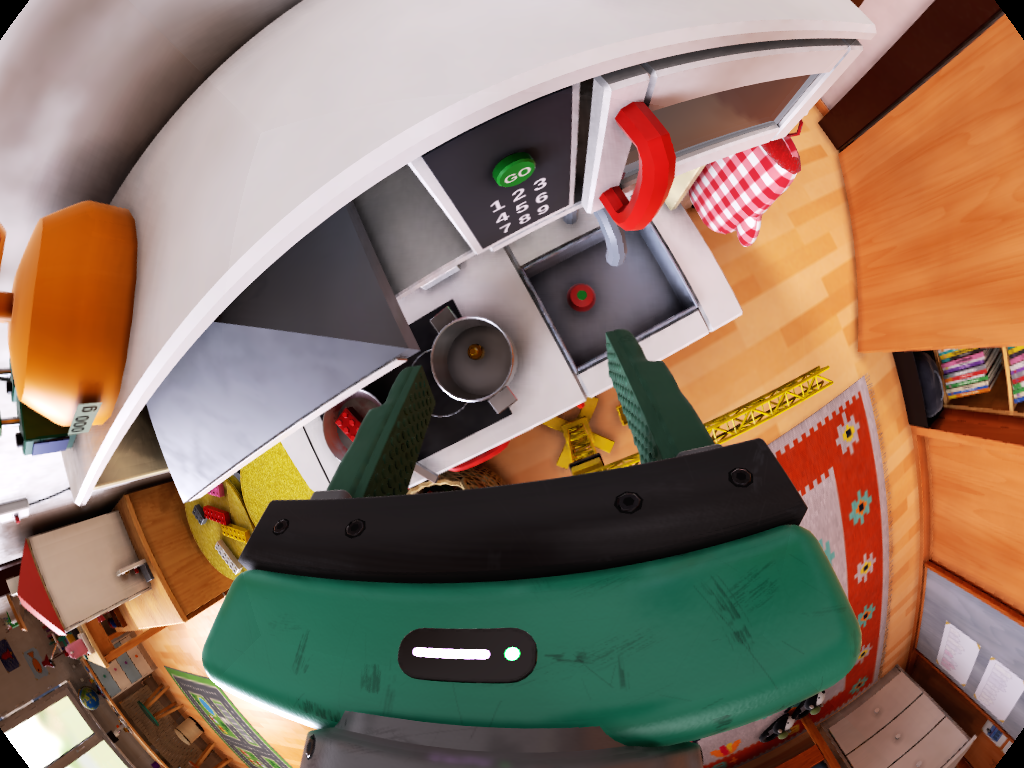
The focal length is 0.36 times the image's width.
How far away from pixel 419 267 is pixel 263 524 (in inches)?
8.22

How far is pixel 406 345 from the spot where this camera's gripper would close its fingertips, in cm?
9.1

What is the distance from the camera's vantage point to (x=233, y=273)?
105mm

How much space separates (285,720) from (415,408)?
2.76 m

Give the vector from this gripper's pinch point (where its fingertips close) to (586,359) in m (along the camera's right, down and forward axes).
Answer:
(0.107, -0.029, 0.380)

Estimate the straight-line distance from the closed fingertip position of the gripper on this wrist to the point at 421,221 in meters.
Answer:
0.16

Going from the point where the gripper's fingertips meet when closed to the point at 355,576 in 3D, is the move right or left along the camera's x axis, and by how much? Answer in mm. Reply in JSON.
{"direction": "left", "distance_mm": 29}

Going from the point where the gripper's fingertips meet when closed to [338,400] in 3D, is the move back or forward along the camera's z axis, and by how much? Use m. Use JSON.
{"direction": "forward", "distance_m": 0.080}

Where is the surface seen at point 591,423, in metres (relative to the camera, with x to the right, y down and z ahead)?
(0.227, 0.113, 1.040)

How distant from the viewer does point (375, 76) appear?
9.4cm

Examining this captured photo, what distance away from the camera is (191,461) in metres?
0.23

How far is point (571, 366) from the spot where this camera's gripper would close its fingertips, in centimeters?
34.9

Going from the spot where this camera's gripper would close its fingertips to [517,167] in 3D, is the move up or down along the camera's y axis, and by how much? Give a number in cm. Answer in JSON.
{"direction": "up", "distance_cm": 8.8}

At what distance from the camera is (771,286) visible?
3.119 ft

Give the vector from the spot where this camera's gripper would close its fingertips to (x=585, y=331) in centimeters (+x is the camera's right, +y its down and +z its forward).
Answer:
(10.6, -7.0, 37.9)

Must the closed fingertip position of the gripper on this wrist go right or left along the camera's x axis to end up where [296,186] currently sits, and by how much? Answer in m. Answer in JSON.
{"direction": "left", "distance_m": 0.074}

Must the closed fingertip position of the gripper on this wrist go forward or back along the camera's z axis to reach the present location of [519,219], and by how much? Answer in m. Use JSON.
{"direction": "forward", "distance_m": 0.058}

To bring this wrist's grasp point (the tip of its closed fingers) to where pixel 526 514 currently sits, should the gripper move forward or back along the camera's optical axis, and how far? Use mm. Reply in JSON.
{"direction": "back", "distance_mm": 93}

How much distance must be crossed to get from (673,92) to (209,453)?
1.240 ft

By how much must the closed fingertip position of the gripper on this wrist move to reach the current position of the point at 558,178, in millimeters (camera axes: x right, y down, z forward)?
(24, -105, 27)
